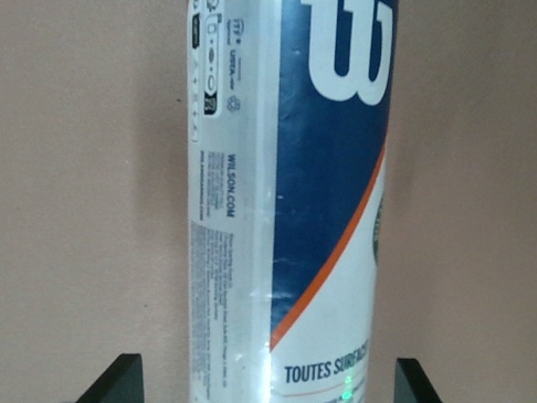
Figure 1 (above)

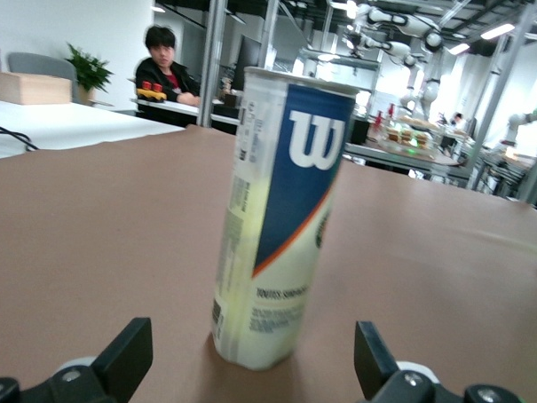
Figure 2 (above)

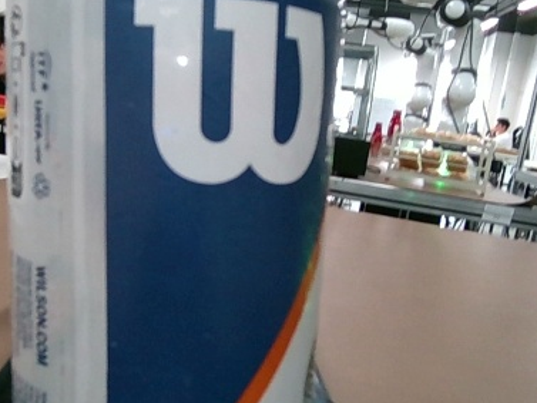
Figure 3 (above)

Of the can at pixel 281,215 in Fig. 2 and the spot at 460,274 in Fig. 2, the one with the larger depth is the spot at 460,274 in Fig. 2.
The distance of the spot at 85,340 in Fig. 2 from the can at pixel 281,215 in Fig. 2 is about 183 millimetres.
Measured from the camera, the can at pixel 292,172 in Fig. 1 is 128 millimetres away.
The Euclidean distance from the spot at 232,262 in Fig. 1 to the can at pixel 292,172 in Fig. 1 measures 35 millimetres.
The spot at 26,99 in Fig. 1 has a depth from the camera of 195 millimetres.
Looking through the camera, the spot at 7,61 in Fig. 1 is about 192 millimetres away.
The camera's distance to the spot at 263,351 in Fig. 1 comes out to 139 millimetres.
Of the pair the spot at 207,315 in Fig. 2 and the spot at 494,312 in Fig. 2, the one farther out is the spot at 494,312 in Fig. 2.
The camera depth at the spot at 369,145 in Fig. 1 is 135 millimetres.
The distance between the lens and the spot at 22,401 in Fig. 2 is 99 millimetres.
